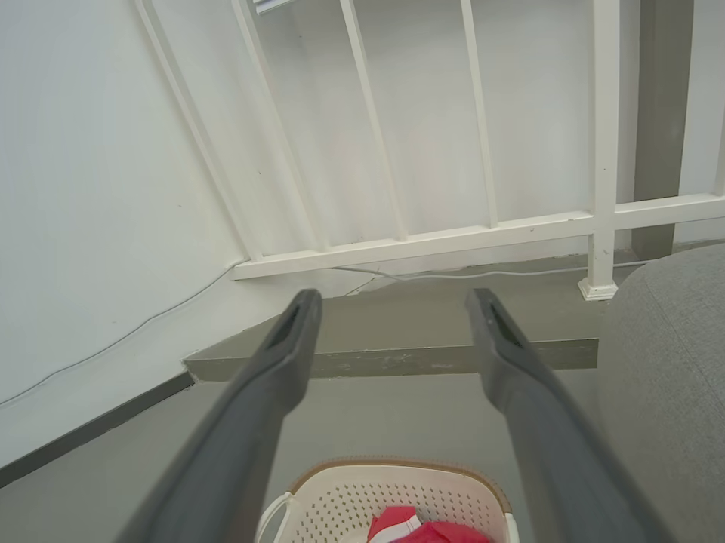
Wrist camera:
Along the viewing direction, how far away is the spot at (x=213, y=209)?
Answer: roughly 90.4 centimetres
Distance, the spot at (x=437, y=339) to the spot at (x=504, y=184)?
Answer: roughly 44.8 centimetres
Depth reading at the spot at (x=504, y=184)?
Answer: roughly 92.1 centimetres
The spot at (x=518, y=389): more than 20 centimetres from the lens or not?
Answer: no
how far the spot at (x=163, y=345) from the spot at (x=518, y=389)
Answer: roughly 102.4 centimetres
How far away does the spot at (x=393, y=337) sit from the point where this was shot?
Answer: roughly 80.8 centimetres
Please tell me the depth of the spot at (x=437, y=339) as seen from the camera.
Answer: roughly 75.9 centimetres
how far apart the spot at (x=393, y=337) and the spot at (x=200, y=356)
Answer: roughly 51.4 centimetres
